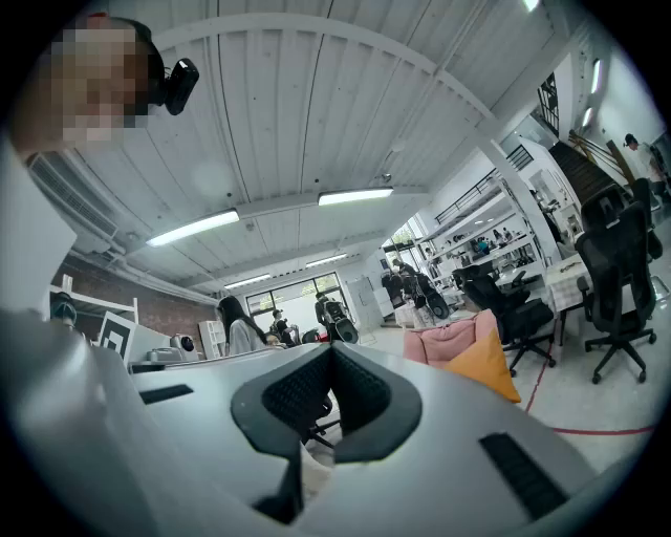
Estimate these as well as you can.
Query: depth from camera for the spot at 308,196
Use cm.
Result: 214.8 centimeters.
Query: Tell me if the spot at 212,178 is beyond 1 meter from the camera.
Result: Yes.
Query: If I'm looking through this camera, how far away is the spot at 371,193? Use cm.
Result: 210.0 centimeters.
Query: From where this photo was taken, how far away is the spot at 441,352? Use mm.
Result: 834 millimeters.
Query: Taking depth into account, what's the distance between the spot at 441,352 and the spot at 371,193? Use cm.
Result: 204.0 centimeters.
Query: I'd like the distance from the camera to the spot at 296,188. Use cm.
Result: 200.7 centimeters.
